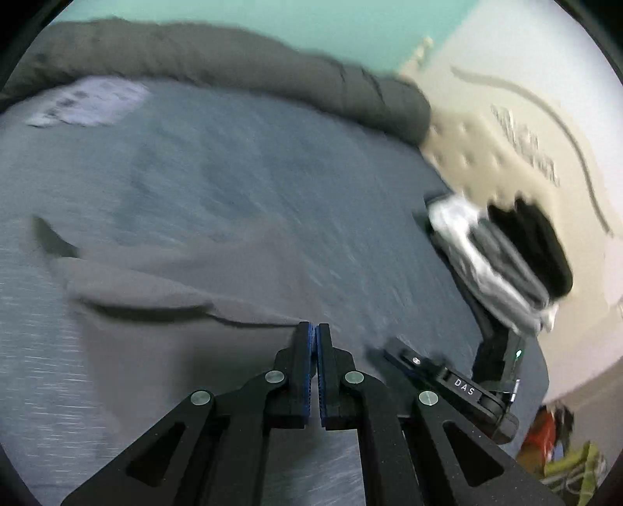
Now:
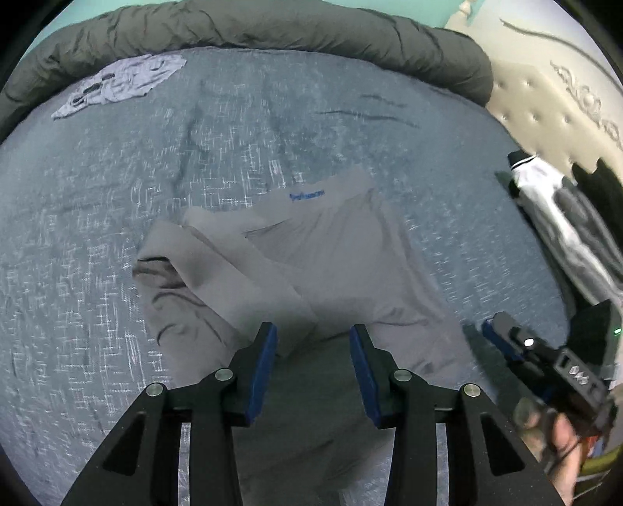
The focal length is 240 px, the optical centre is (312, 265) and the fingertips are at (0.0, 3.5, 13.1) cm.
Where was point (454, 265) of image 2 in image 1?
[351, 296]
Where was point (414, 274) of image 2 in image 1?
[306, 304]
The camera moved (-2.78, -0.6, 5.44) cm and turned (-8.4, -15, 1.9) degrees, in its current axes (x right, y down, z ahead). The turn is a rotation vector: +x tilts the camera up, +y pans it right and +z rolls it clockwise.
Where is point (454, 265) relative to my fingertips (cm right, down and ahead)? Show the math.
In image 1: (351, 296)
Lens distortion: too large to triangulate
Depth by eye ~ 23.1 cm
Right of the camera ~ 15.6 cm
Down from the camera ~ 0.0 cm
Offset = (right, down, depth) - fingertips = (15.6, 0.0, 23.1) - (0.0, 3.5, 13.1) = (15.6, -3.5, 10.0) cm
Between the fingers? no
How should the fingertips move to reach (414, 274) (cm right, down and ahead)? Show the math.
In image 1: (306, 304)
Lens distortion: too large to triangulate
Depth by eye ~ 20.9 cm
Right of the camera ~ 9.5 cm
Down from the camera ~ 0.8 cm
Offset = (right, down, depth) - fingertips = (9.5, 0.8, 20.9) - (0.0, 3.5, 13.1) = (9.5, -2.7, 7.8) cm
Between the fingers? no
